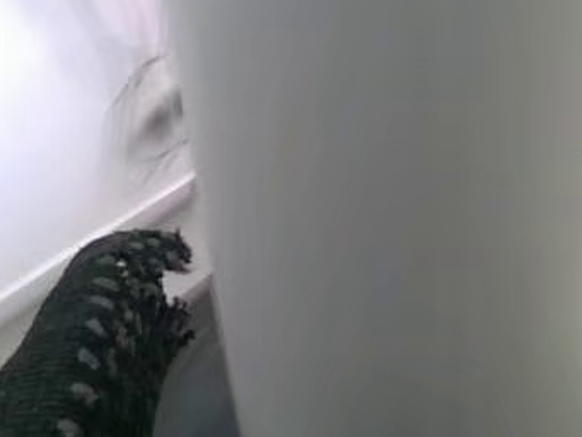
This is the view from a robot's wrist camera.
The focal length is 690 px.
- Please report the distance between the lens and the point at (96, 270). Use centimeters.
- 8.0 cm.
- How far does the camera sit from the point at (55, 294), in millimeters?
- 77 mm.
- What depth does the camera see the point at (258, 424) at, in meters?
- 0.064 m.
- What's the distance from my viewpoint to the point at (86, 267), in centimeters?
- 8.1 cm.
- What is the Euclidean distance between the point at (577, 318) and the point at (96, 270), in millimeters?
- 52 mm.
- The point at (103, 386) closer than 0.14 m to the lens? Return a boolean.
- True
